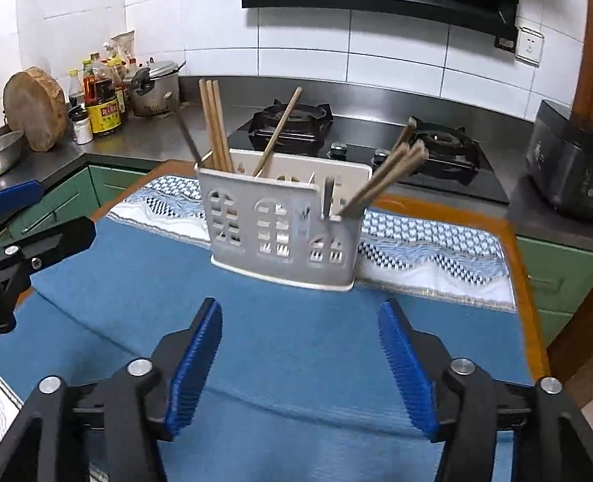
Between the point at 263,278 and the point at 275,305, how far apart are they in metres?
0.045

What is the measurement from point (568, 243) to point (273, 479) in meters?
0.762

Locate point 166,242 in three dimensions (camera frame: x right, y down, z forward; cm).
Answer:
(-19.7, 0.4, 46.6)

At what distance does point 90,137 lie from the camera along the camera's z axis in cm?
90.0

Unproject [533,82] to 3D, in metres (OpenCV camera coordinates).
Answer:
(0.809, -0.525, 0.783)

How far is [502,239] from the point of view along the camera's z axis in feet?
1.616

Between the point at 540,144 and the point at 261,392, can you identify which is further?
the point at 540,144

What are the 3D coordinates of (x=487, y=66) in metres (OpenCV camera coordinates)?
(0.633, -0.565, 0.818)

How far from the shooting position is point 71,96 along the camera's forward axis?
33.34 inches

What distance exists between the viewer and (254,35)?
0.984 m

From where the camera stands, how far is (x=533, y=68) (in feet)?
2.477

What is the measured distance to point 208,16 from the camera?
97.2 centimetres

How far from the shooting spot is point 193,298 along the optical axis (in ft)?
1.257

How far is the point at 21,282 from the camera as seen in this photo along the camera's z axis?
0.101m

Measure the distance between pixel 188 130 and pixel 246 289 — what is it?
2.364 ft

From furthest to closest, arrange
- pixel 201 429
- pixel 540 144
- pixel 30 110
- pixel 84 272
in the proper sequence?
pixel 30 110
pixel 540 144
pixel 84 272
pixel 201 429

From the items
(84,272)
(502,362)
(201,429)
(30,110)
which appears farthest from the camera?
(30,110)

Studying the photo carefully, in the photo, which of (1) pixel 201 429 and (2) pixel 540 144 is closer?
(1) pixel 201 429

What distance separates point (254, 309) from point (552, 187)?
74.8 cm

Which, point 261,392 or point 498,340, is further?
point 498,340

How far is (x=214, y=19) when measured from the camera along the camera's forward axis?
0.975 m

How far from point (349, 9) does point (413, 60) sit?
271mm

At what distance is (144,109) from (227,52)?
1.239ft
